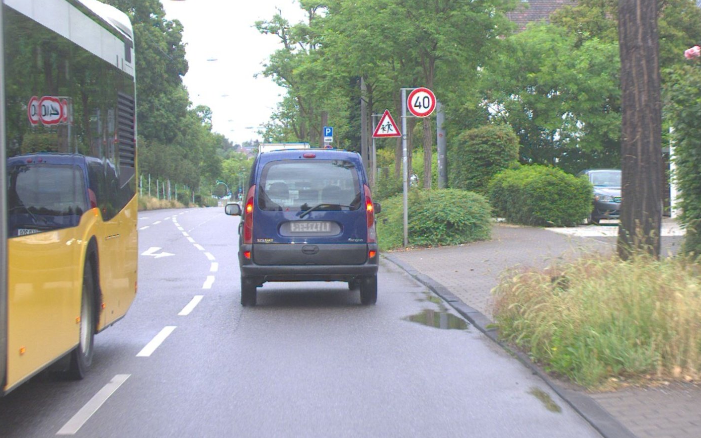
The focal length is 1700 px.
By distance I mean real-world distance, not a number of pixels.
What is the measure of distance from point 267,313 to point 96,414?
8.27 m

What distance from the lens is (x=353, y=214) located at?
746 inches

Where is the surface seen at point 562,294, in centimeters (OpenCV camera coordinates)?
(169, 59, 1353)

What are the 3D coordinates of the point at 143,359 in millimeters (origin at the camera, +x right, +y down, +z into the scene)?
(-1699, 1150, 14053)

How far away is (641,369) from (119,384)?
12.5 feet

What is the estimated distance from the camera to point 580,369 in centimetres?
1192

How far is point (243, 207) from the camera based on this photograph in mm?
21481

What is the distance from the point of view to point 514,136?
52970 mm

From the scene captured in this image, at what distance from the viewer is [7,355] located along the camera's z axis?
30.3 feet

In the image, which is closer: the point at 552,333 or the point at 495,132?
the point at 552,333

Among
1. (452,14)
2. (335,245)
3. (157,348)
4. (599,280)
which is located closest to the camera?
(599,280)

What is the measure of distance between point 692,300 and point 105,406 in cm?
414

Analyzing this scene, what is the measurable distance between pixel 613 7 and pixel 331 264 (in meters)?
42.1

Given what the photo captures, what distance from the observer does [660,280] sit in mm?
12172

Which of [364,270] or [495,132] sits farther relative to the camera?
[495,132]

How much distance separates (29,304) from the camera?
9.65 m

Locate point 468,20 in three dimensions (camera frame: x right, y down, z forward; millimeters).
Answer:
(2464, -4128, 35508)

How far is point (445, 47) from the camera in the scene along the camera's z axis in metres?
40.5

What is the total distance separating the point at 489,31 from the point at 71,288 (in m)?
25.6

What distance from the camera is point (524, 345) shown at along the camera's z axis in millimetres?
14776

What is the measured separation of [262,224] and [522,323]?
4678mm

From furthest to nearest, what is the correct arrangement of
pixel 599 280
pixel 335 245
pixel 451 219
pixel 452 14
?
1. pixel 452 14
2. pixel 451 219
3. pixel 335 245
4. pixel 599 280
